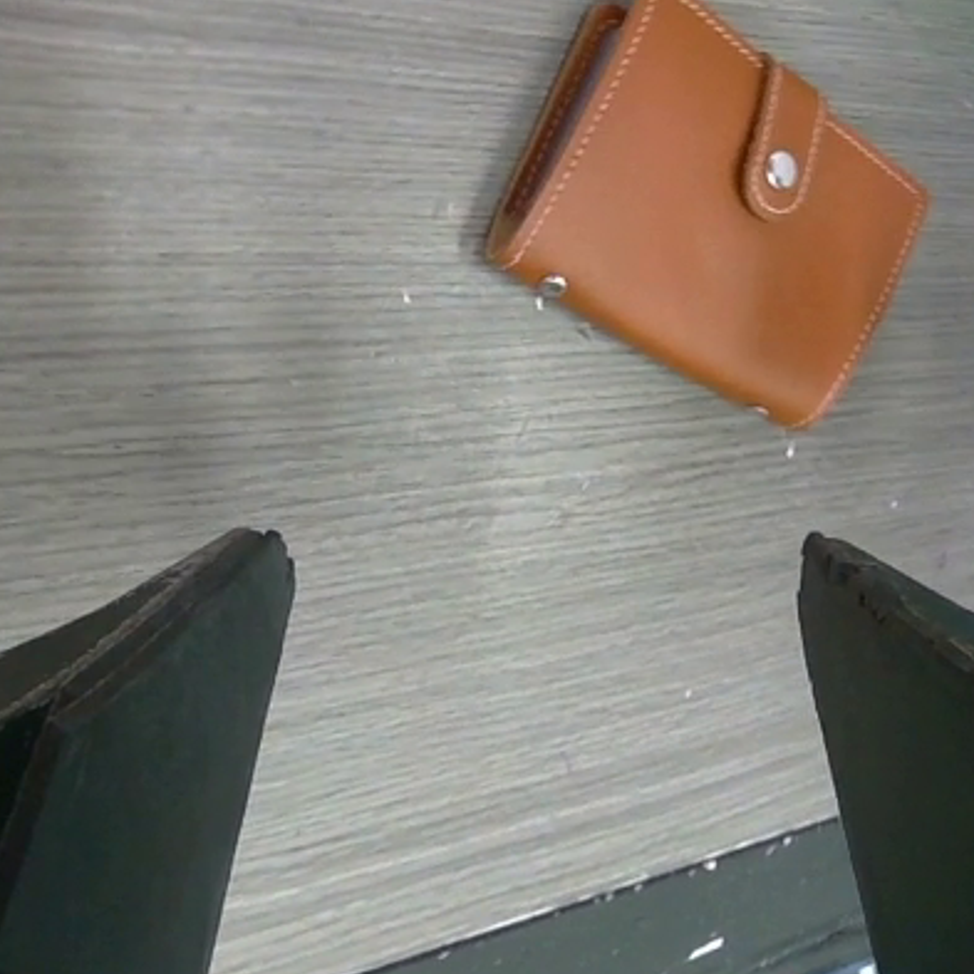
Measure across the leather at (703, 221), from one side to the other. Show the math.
Physical size ≈ 8.0 cm
Opposite edges: (634, 343), (790, 69)
Apparent size = √((790 − 634)² + (343 − 69)²) = 315 px
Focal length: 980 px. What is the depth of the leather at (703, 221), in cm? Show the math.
Depth = focal length × physical size ÷ apparent size = 980 × 8.0 ÷ 315 = 24.9 cm
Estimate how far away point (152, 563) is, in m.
0.211
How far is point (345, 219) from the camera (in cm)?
21.8
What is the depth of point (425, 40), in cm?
22.0
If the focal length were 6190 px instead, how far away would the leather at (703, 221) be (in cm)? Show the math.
Depth = focal length × physical size ÷ apparent size = 6190 × 8.0 ÷ 315 = 157.2 cm
